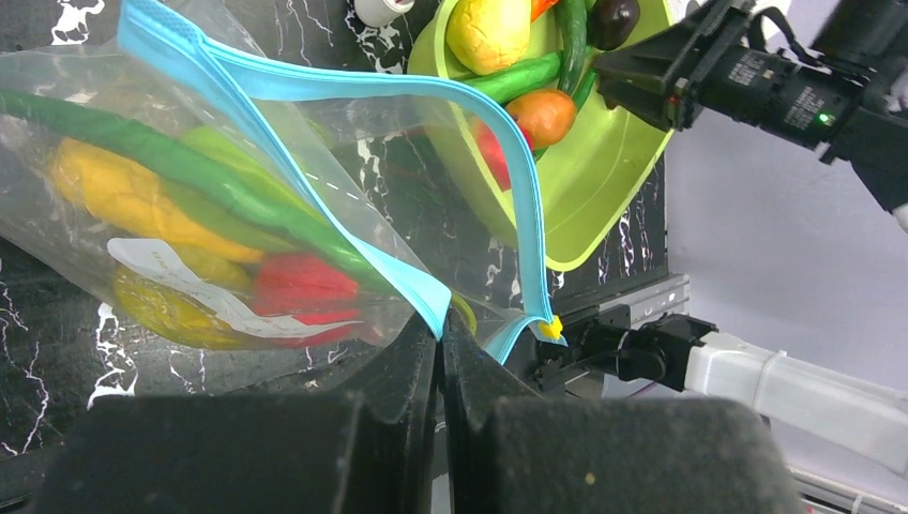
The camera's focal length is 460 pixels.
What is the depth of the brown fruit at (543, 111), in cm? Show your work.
True size ≈ 5.4 cm
Edge pixels: (530, 92), (562, 138)
Size in pixels = √((562 − 530)² + (138 − 92)²) = 56 px
Distance from the camera = focal length × true size / size in pixels = 460 × 5.4 / 56 = 44.4 cm
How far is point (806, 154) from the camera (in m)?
0.622
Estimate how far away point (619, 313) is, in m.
0.650
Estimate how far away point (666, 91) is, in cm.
41.2
